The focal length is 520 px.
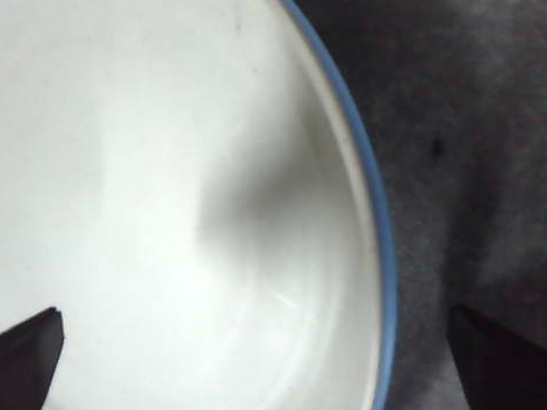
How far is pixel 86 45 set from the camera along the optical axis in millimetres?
154

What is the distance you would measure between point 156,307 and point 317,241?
6.5cm

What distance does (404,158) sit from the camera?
0.422ft

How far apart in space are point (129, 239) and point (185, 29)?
0.07 meters

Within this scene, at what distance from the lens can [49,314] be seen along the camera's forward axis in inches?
4.58

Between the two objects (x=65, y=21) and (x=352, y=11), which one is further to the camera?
(x=65, y=21)

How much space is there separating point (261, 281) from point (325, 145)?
0.04 m

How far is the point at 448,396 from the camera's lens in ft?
0.44

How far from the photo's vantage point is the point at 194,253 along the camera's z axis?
0.524 ft

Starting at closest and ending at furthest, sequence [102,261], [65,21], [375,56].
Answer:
[375,56] → [65,21] → [102,261]

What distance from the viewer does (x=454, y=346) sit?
121mm

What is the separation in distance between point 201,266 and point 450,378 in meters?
0.07

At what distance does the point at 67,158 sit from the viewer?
0.565ft

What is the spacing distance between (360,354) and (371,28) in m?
0.08

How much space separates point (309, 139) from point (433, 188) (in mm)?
32

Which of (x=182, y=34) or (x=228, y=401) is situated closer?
(x=182, y=34)

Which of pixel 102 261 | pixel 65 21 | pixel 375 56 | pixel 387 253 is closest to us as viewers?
pixel 387 253

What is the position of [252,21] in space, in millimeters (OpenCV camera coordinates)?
(-5, -42, 120)

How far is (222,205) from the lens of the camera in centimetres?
15.2

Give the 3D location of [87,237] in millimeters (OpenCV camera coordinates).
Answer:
(-63, 11, 177)

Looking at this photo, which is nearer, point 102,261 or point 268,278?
point 268,278

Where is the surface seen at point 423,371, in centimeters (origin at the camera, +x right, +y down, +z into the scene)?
(3.8, 4.2, 13.5)

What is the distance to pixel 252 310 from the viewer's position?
152 mm
